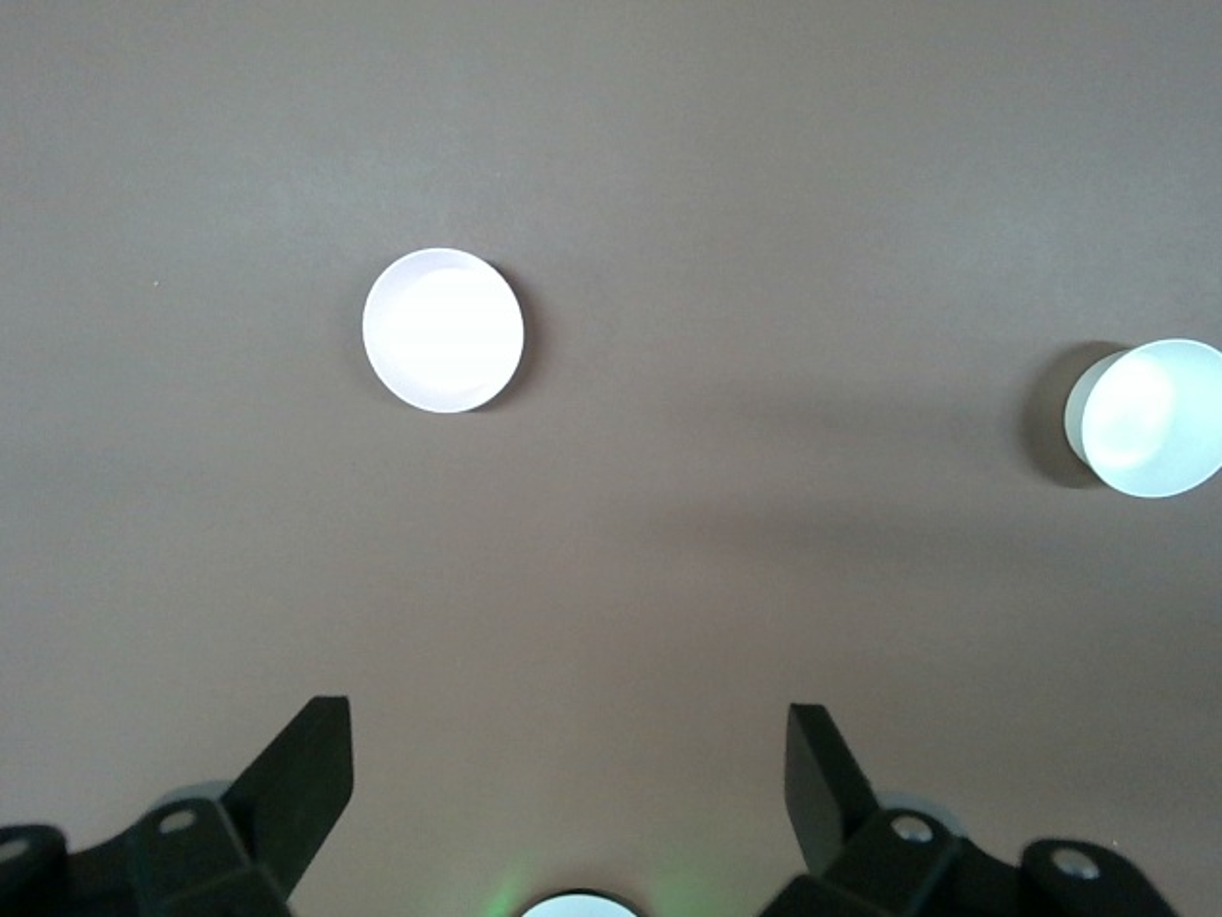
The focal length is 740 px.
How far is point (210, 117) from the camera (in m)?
0.56
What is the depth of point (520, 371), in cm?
59.6
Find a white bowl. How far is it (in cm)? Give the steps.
Pixel: (443, 316)
Opposite edges: (443, 249), (443, 411)
Apparent span = 411 - 249 = 162 px
Real span ≈ 12.2 cm
Depth = focal length × real span / apparent span = 740 × 12.2 / 162 = 55.7 cm
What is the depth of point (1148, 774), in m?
0.65
